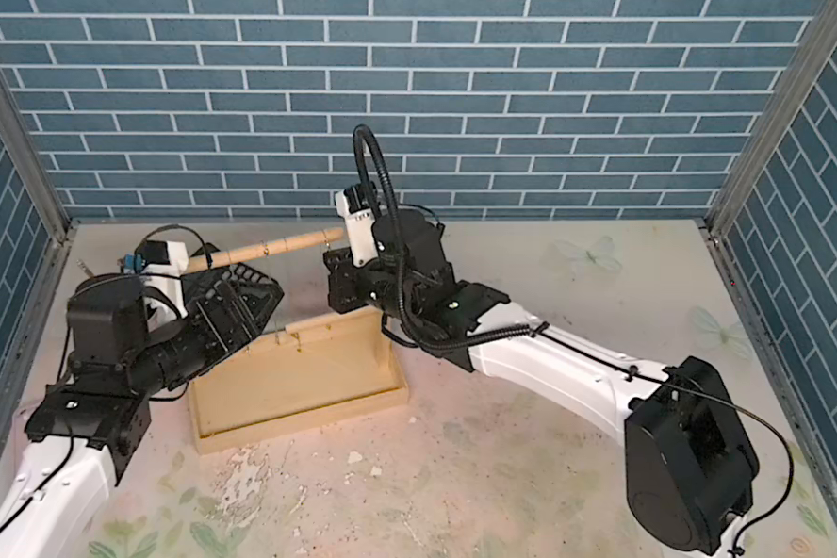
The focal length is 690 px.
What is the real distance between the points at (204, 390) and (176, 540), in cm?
21.5
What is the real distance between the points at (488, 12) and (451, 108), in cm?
16.3
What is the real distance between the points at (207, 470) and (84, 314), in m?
0.422
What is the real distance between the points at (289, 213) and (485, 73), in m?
0.433
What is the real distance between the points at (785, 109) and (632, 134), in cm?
22.5
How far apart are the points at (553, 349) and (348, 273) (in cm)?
27.6
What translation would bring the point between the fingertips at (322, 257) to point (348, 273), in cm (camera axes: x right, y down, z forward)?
3.5, 2.2, -9.5
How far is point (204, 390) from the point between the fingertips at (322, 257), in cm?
28.6
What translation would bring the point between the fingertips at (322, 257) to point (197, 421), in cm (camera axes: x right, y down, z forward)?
-17.7, 22.4, 6.4
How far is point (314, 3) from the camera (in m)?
0.952
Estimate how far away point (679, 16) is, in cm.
97.5
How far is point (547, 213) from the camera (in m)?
1.270
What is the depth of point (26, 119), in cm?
110.1
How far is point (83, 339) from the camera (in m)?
0.593
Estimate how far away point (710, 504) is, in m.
0.532
